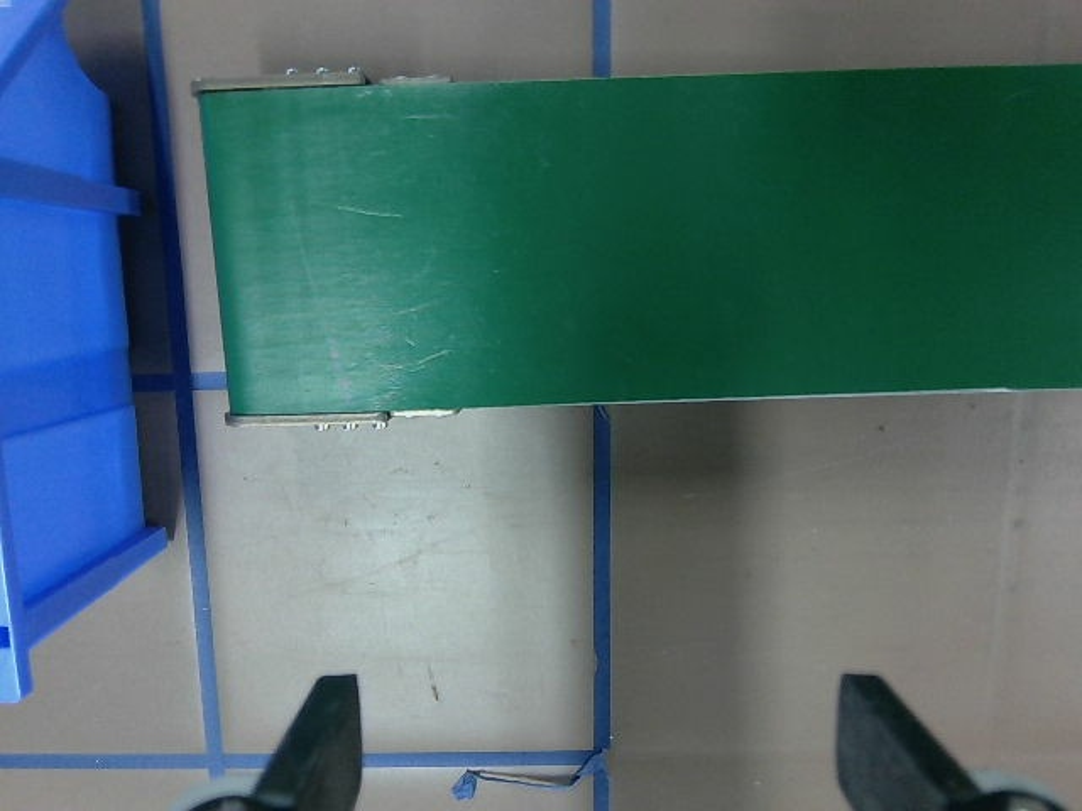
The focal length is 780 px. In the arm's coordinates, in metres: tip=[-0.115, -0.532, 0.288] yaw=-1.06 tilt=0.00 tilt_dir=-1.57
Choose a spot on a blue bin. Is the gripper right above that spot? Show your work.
Blue bin: pixel (73, 533)
Going straight down, the gripper lands at: (569, 448)
Error right in the image ≈ -0.246 m
Error up in the image ≈ -0.024 m
Image right, in the arm's axes = (cos(yaw), sin(yaw)) = (cos(-1.06), sin(-1.06)) = (0.489, -0.872)
Image up, in the arm's axes = (-sin(yaw), cos(yaw)) = (0.872, 0.489)
Move = error right · image right + error up · image up = -0.246 · (0.489, -0.872) + (-0.024) · (0.872, 0.489) = (-0.141, 0.203) m
New position = tip + move = (-0.115, -0.532) + (-0.141, 0.203) = (-0.256, -0.329) m
Distance to move = √((-0.141)² + 0.203²) = 0.247 m
Lined up (within 0.02 m)? 0.247 ≥ 0.02, so no
